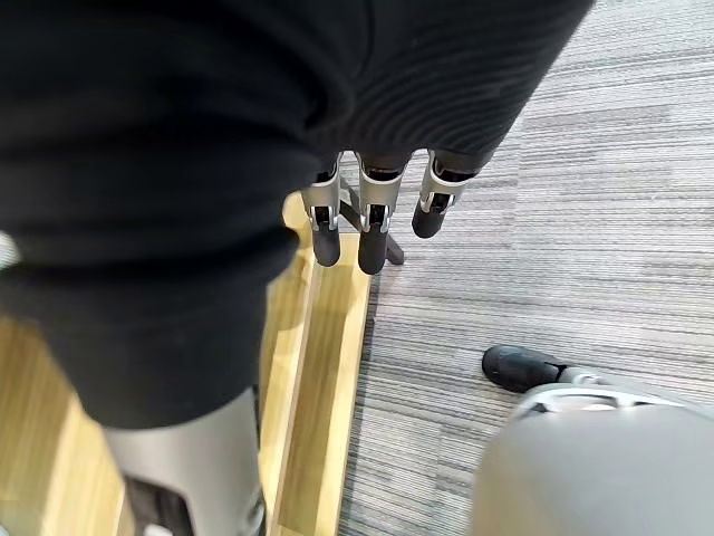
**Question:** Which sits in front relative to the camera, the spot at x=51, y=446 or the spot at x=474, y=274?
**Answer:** spot at x=51, y=446

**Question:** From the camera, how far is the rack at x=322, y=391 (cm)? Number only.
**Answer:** 50.7

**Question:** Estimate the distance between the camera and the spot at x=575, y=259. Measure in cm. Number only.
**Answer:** 49.6

